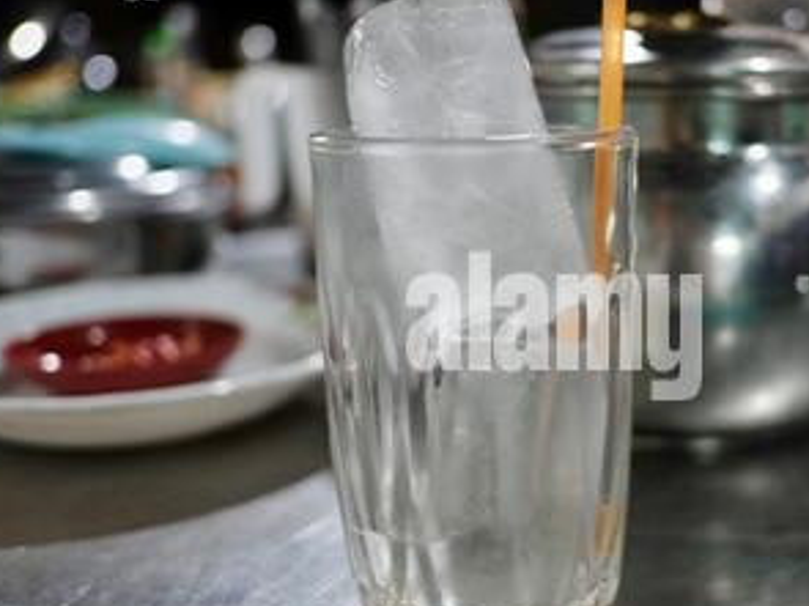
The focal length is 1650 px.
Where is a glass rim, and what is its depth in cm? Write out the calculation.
Location: (486, 141)
Endpoints: (311, 143), (634, 138)
Size in pixels = √((634 - 311)² + (143 - 138)²) = 323 px
True size ≈ 8.0 cm
Depth = focal length × true size / size in pixels = 1650 × 8.0 / 323 = 40.9 cm
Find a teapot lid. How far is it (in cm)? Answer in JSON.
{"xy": [703, 61], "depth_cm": 50.7}
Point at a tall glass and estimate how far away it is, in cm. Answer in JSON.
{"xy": [470, 434], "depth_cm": 42.0}
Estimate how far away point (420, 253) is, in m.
0.411
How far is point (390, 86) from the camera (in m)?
0.419
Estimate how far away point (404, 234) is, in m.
0.410
